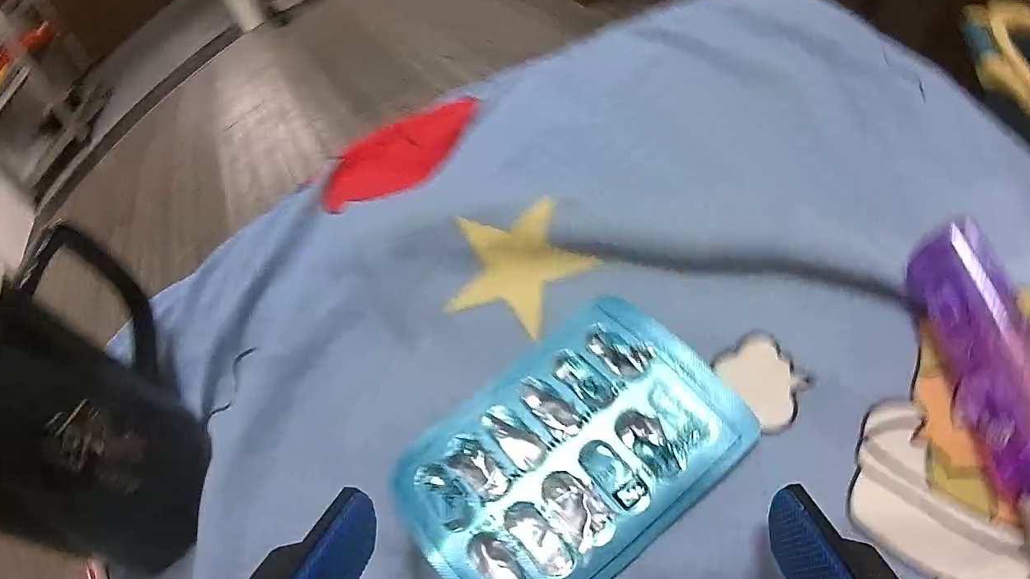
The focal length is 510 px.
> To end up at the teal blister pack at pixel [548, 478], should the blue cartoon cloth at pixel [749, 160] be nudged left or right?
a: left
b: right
a
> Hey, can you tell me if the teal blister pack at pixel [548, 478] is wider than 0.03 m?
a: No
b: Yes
b
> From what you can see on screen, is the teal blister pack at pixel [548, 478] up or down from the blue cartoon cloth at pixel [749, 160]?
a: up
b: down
b
